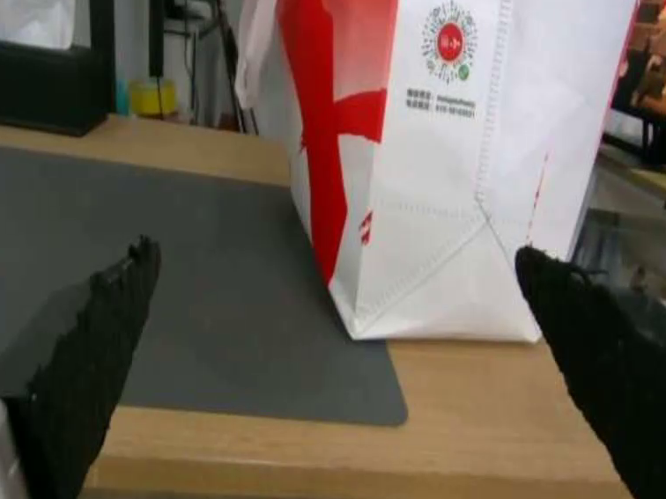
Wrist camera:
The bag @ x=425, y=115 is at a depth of 33.3cm.
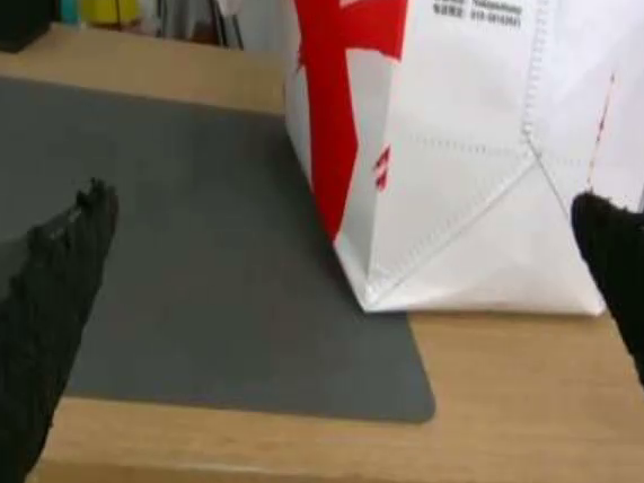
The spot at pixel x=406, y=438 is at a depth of 31.5cm.
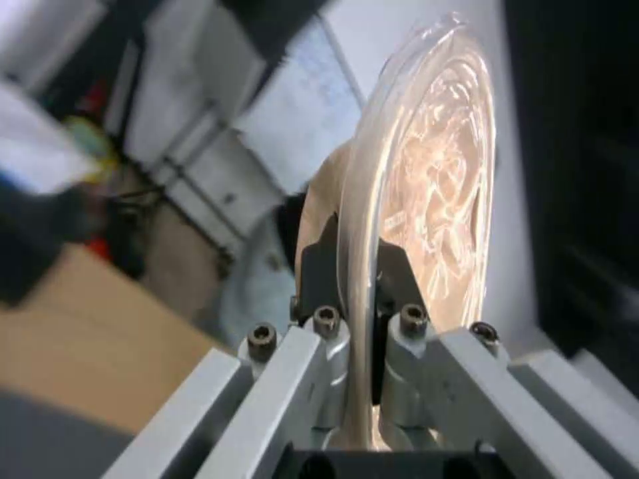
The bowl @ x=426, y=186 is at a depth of 17.4cm.
